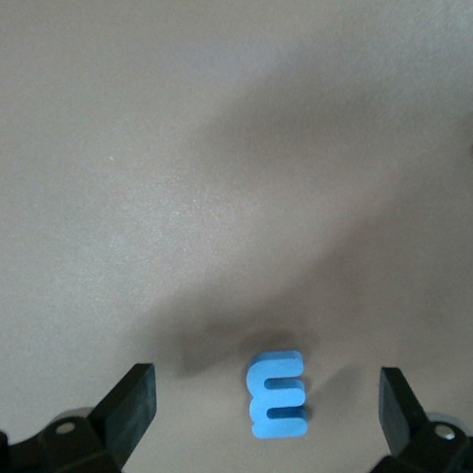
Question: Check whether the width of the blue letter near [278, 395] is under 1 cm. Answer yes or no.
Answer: No

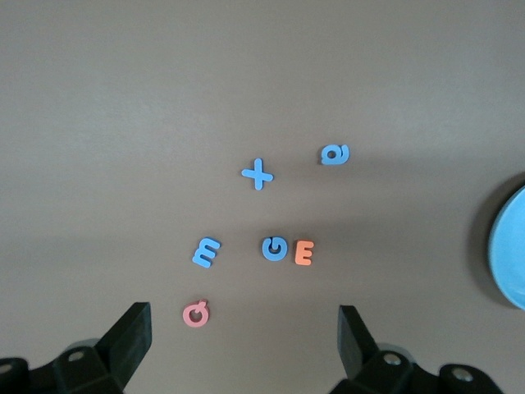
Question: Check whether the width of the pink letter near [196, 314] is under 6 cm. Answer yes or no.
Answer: Yes

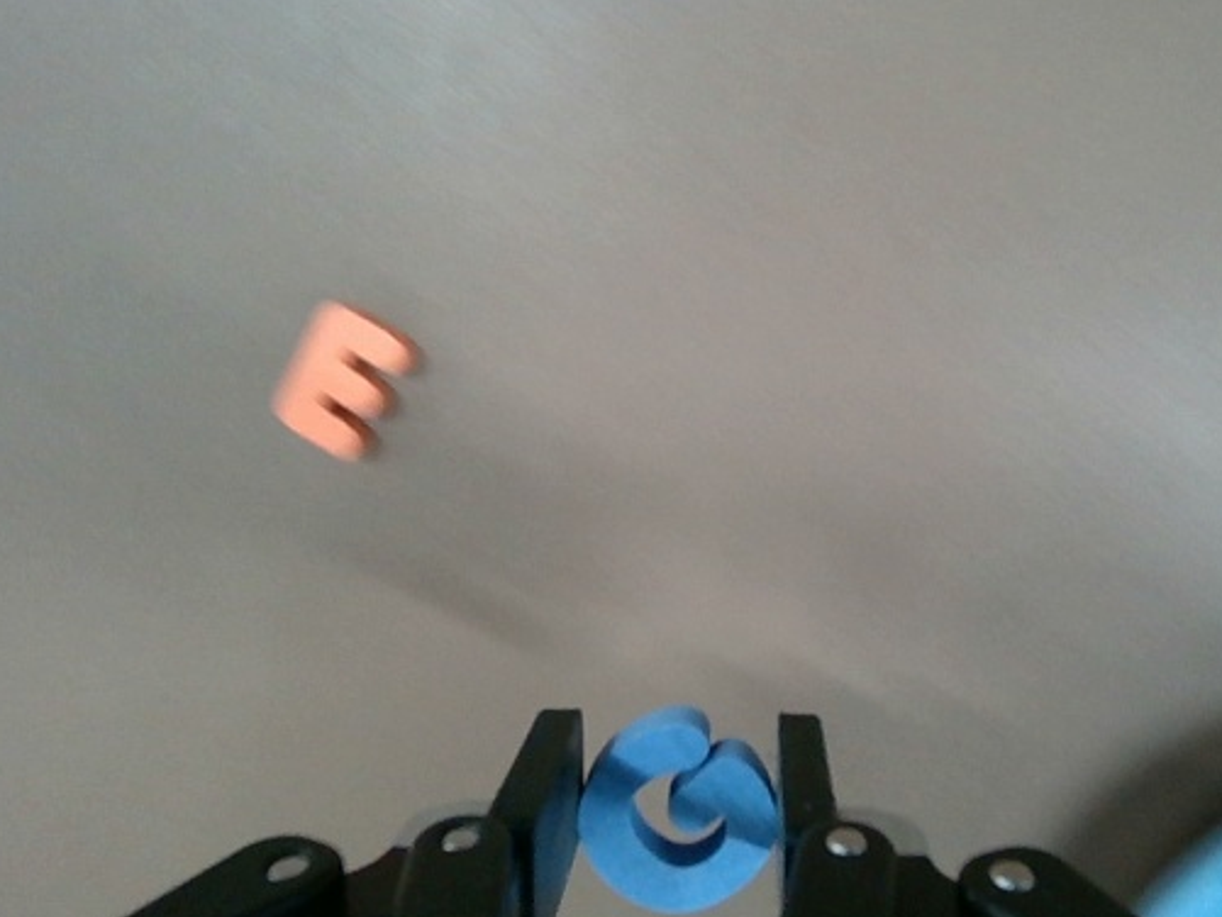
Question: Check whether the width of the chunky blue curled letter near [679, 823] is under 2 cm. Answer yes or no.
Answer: No

